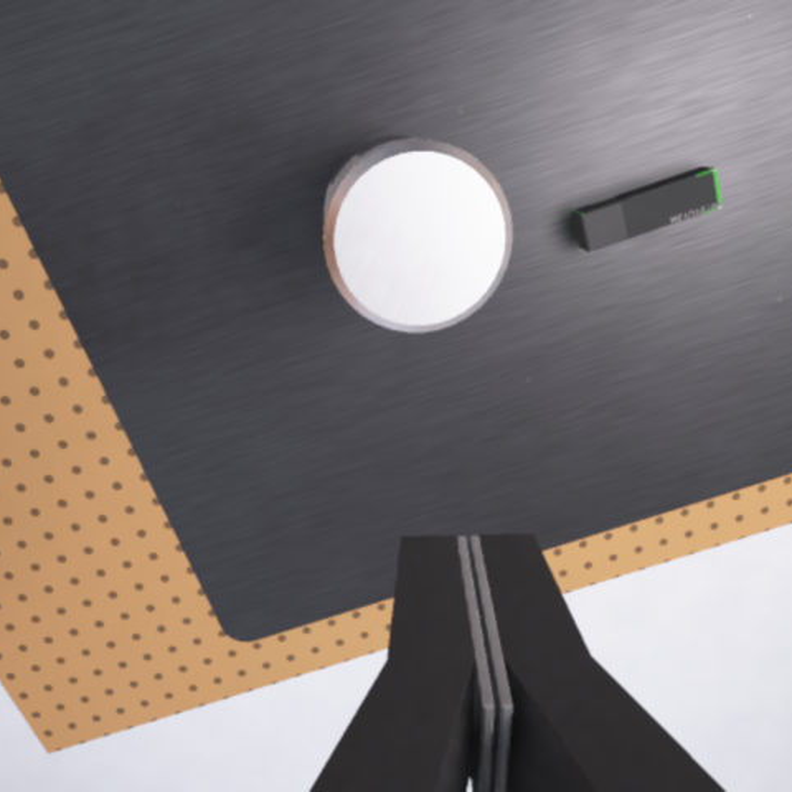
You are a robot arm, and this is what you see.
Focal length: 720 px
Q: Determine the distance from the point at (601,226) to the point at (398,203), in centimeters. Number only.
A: 14.9
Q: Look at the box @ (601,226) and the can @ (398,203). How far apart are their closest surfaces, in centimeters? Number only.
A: 5.8
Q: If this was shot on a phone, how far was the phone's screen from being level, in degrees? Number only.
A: 21
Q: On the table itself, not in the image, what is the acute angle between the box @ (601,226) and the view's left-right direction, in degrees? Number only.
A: 18
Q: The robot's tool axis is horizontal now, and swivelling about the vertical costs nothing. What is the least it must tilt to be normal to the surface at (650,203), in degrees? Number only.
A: 90
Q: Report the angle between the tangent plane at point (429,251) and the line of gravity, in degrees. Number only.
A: 90
